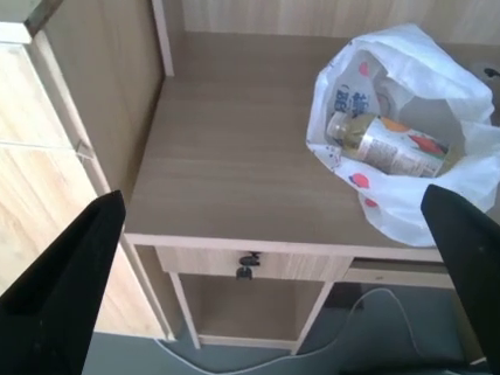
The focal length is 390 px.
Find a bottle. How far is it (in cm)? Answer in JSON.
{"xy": [382, 144], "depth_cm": 53.2}
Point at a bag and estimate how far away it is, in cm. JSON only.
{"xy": [393, 77], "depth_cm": 60.1}
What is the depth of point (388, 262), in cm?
58.8
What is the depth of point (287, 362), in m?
1.104
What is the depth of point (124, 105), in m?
0.550
